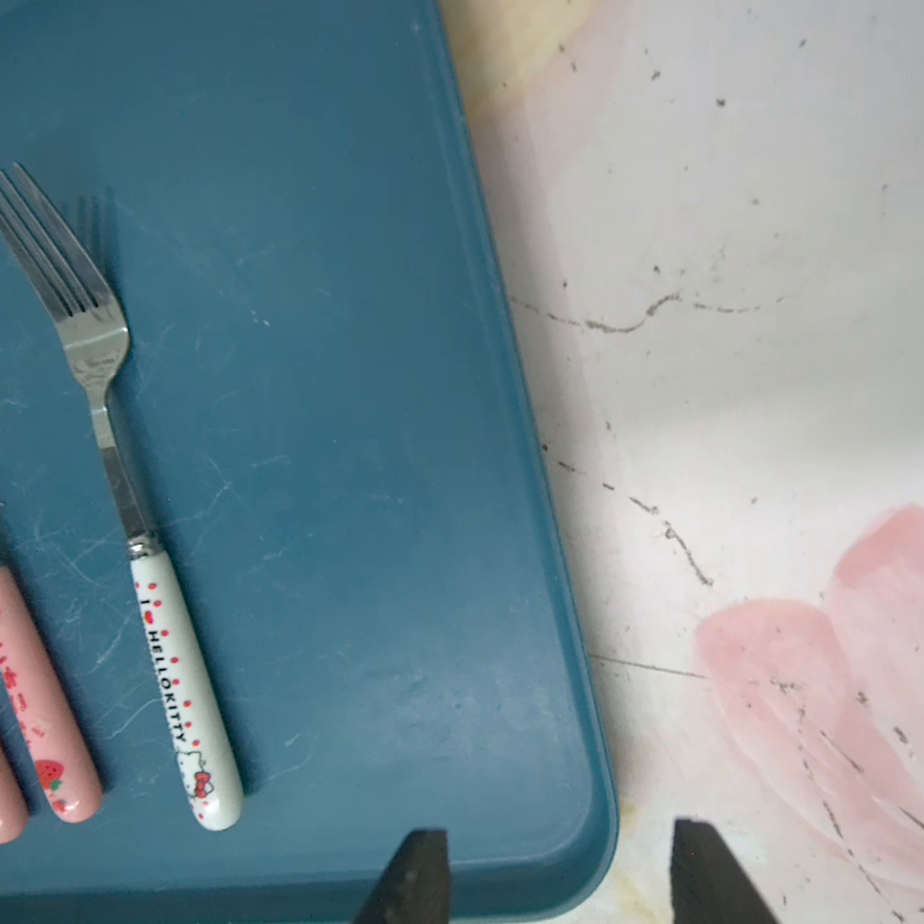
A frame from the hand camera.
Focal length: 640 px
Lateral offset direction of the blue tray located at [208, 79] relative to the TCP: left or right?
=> Left
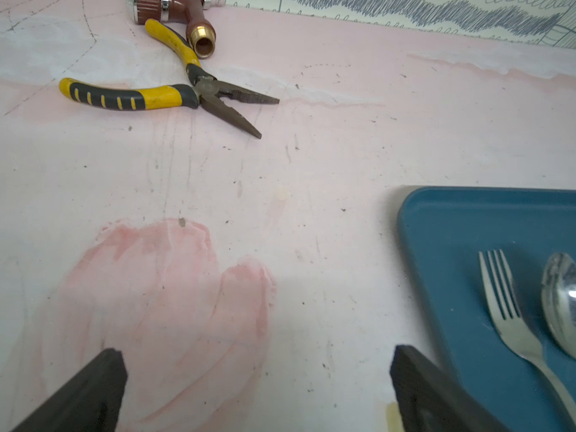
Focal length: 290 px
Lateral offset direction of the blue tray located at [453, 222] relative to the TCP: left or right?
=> Right
